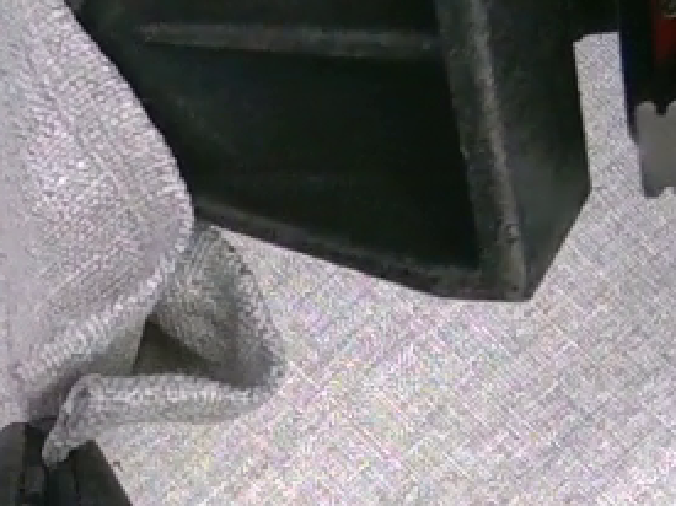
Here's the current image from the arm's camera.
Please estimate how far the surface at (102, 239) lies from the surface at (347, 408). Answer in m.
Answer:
0.116m
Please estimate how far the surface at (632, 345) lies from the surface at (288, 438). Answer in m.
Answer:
0.076m
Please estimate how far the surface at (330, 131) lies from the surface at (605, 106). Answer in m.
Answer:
0.134m
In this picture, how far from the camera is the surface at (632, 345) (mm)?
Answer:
248mm
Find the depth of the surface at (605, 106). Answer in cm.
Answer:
24.2cm
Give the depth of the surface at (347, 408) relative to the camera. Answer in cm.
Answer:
24.0cm
